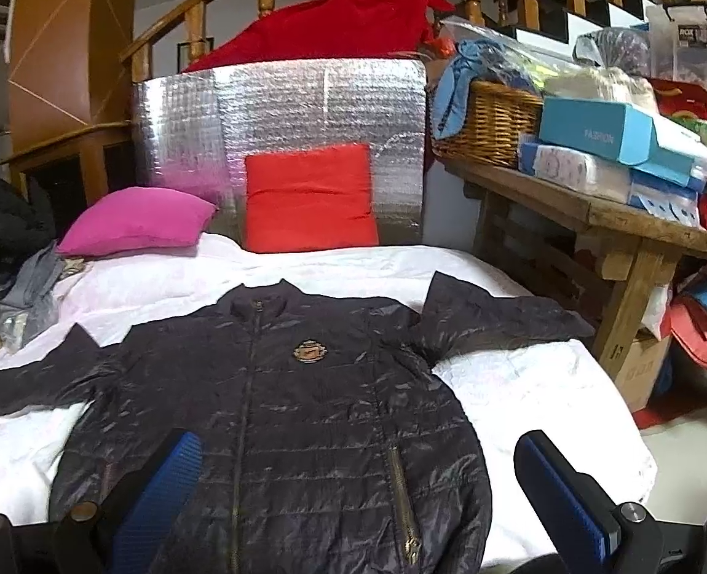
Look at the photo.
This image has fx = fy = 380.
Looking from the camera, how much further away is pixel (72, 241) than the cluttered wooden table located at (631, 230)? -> 8.8 in
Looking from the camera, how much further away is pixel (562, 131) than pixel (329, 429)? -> 9.5 in
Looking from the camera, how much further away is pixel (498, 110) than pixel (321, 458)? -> 16.1 in
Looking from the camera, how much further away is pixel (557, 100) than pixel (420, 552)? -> 14.5 in
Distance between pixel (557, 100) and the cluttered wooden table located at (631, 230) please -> 12.9 in
